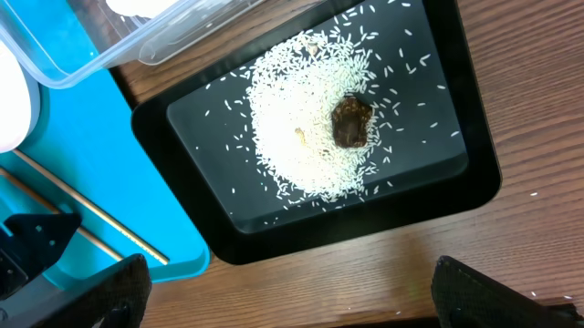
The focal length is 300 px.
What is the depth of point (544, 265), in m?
0.284
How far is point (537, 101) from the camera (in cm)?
22.7
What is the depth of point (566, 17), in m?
0.203
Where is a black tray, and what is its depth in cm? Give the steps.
Location: (443, 176)
Endpoints: (284, 23), (338, 241)
Size in the image = sqrt((338 - 284)^2 + (241 - 23)^2) = 225 px
Actual size: about 20.0 cm
Distance = focal length * actual size / size in the image = 300 * 20.0 / 225 = 26.7 cm
